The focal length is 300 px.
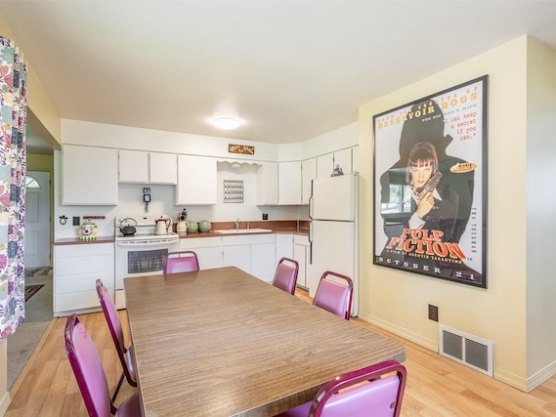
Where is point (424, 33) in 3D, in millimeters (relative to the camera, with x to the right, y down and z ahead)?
(960, -1147, 1958)

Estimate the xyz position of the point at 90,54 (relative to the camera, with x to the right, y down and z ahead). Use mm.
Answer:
(-1385, -1139, 2173)

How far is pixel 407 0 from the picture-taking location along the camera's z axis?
1.64 metres

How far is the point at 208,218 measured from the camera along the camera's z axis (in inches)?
191

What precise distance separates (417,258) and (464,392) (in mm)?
1013

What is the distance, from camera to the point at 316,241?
3.87 metres

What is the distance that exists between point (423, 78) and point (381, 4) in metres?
1.17

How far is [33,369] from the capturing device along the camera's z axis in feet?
7.62

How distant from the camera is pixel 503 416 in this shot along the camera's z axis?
5.86 ft

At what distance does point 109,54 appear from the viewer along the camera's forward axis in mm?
2172

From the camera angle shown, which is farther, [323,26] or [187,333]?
[323,26]

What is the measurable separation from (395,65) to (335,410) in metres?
2.46

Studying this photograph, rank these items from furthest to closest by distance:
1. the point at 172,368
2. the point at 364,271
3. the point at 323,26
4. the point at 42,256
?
the point at 42,256 → the point at 364,271 → the point at 323,26 → the point at 172,368

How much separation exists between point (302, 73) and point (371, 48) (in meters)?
0.60

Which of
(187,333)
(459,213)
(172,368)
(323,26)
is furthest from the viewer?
(459,213)

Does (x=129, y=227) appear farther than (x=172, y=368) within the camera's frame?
Yes

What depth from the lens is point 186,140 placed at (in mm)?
4366

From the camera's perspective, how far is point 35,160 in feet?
18.4

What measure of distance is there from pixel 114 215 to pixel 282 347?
377 centimetres

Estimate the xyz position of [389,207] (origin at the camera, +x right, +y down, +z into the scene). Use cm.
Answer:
(110, -1, 294)

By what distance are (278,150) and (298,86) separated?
2.39m

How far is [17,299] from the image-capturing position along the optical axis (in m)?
1.68

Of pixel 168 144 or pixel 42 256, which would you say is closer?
pixel 168 144
